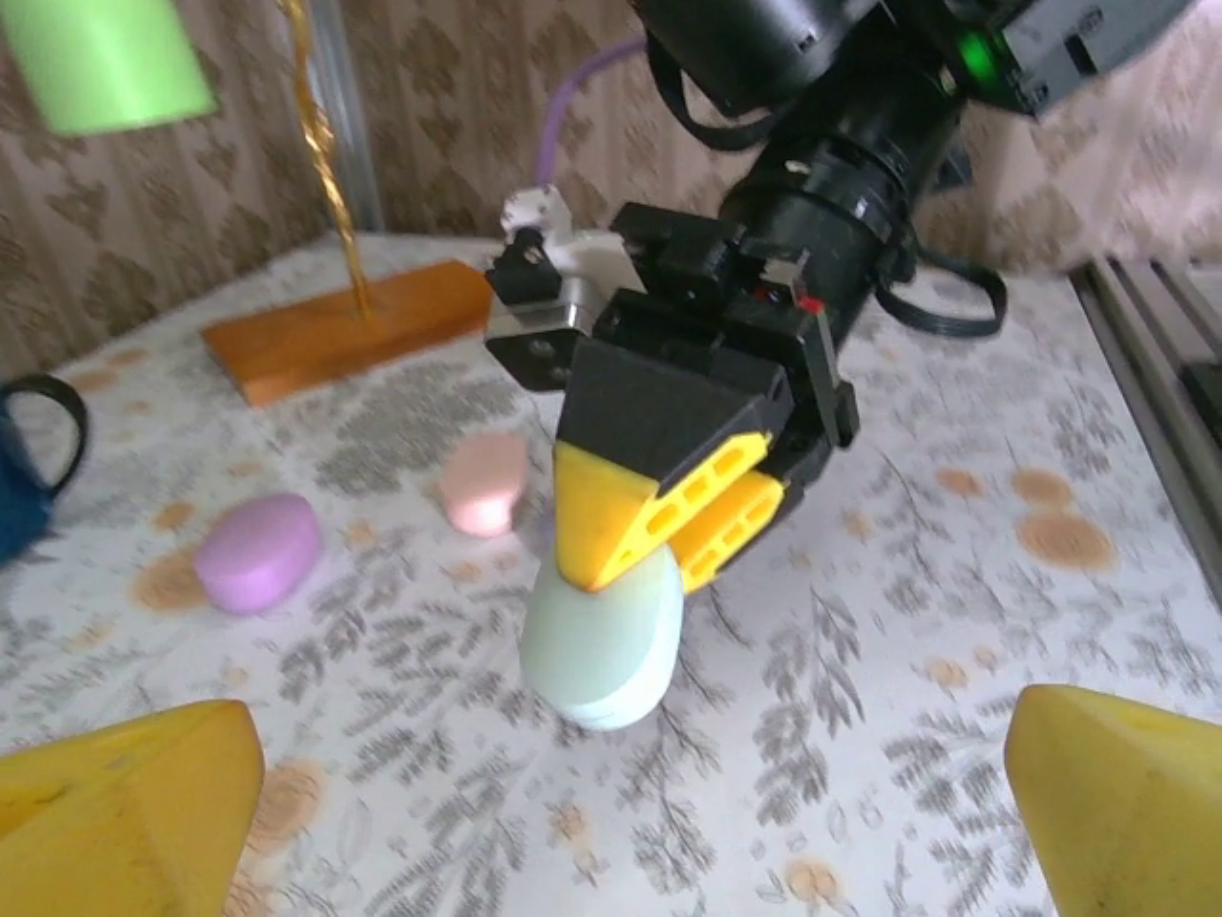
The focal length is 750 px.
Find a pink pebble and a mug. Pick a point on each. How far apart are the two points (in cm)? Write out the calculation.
Pink pebble: at (482, 486), depth ≈ 34.7 cm
Mug: at (27, 497), depth ≈ 35.6 cm
Difference across the image ≈ 22.3 cm
Depth difference = 35.6 − 34.7 = 0.9 cm
Total distance = √(difference across the image² + depth difference²) = √(22.3² + 0.9²) = 22.3 cm
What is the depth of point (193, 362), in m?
0.538
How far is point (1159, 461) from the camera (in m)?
0.381
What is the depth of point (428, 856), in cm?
22.8
